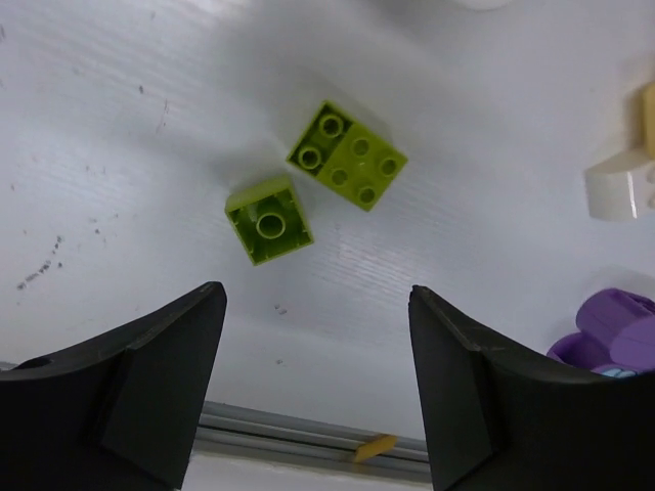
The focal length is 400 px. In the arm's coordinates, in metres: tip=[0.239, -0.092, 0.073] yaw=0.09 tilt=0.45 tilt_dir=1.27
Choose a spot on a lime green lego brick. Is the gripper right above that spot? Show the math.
Lime green lego brick: pixel (264, 214)
Going straight down, the gripper lands at: (297, 238)
Gap right in the image ≈ -0.015 m
Gap up in the image ≈ 0.013 m
Image right, in the arm's axes = (cos(yaw), sin(yaw)) = (cos(0.09), sin(0.09)) = (0.996, 0.090)
Image up, in the arm's axes = (-sin(yaw), cos(yaw)) = (-0.090, 0.996)
Move = gap right × image right + gap up × image up = -0.015 × (0.996, 0.090) + 0.013 × (-0.090, 0.996) = (-0.016, 0.012) m
Goal = tip + move = (0.239, -0.092) + (-0.016, 0.012) = (0.223, -0.080) m
Length of the move = √((-0.016)² + 0.012²) = 0.02000 m
Lined up (within 0.02 m)? 0.02000 ≥ 0.02, so no
